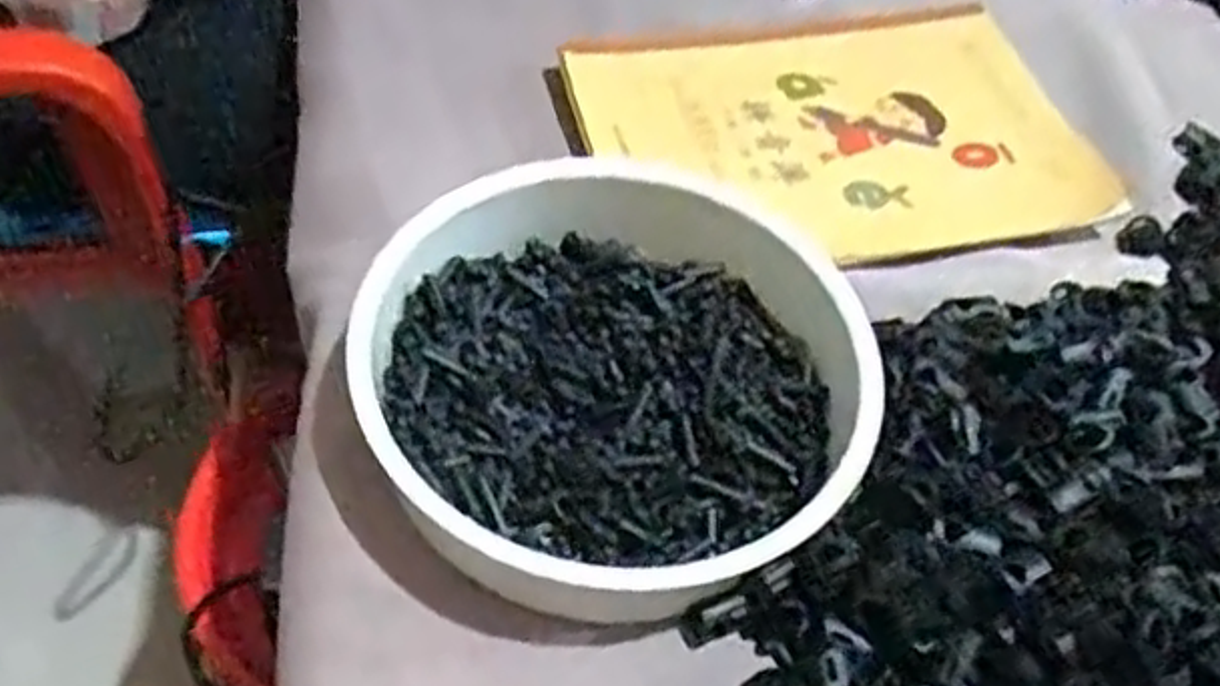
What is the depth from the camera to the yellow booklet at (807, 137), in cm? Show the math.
Edge pixels: (587, 152), (1056, 105)
True span across the view ≈ 20.0 cm
Span in the image = √((1056 − 587)² + (152 − 105)²) = 471 px
Focal length ≈ 1170 px
Distance from the camera = focal length × true span / span in the image = 1170 × 20.0 / 471 = 49.7 cm
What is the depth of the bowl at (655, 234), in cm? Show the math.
Edge pixels: (347, 390), (884, 390)
True span across the view ≈ 17.7 cm
Span in the image = 884 − 347 = 537 px
Distance from the camera = focal length × true span / span in the image = 1170 × 17.7 / 537 = 38.6 cm
